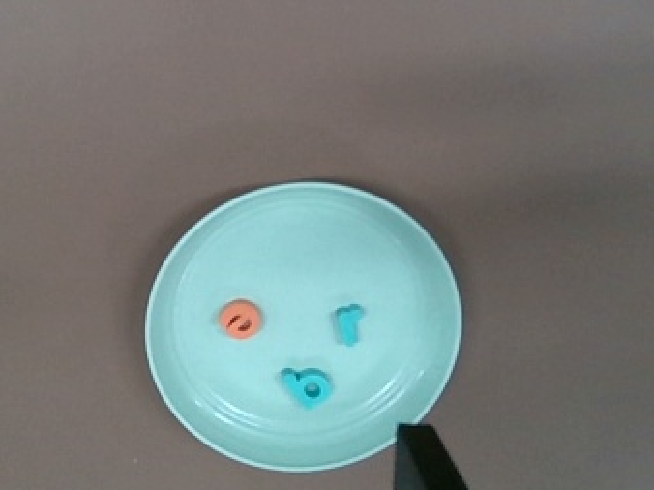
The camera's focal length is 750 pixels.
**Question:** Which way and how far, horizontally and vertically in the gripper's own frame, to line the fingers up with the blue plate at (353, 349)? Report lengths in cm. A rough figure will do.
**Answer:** 9 centimetres right; 10 centimetres down

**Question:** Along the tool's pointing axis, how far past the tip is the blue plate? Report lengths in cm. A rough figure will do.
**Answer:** 32 centimetres

